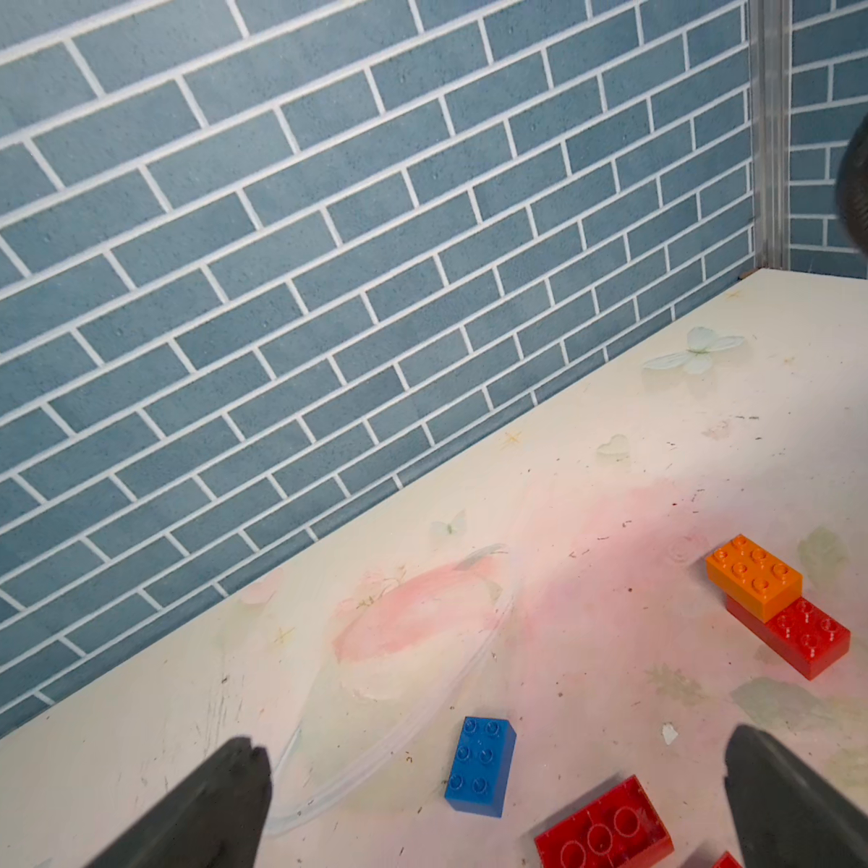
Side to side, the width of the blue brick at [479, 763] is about 3.6 cm.
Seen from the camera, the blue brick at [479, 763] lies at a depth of 30.0 cm.
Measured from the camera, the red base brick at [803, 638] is 28.6 cm away.
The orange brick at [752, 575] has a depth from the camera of 30.5 cm.
